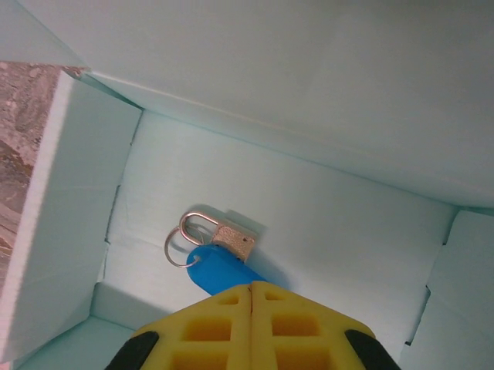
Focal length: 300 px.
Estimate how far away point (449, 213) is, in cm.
12.6
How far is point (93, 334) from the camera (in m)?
0.13
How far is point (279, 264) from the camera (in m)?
0.13
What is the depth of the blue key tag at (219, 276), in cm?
13.3
